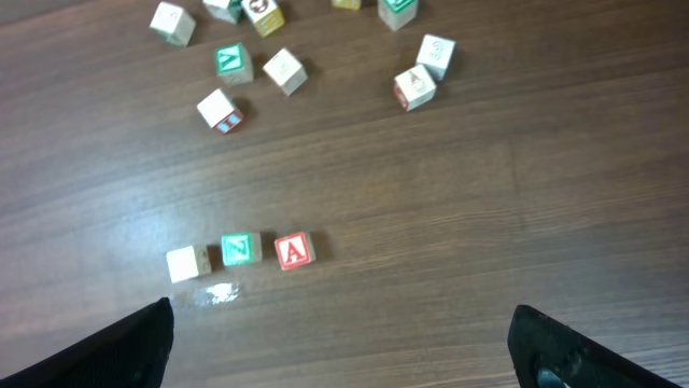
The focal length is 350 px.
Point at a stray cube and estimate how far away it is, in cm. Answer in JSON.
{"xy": [223, 118], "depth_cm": 35.9}
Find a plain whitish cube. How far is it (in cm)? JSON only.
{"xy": [436, 50], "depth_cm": 34.3}
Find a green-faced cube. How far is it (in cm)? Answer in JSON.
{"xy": [240, 244], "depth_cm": 34.1}
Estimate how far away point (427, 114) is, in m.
0.367
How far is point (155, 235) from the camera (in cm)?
38.3
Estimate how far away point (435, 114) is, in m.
0.366
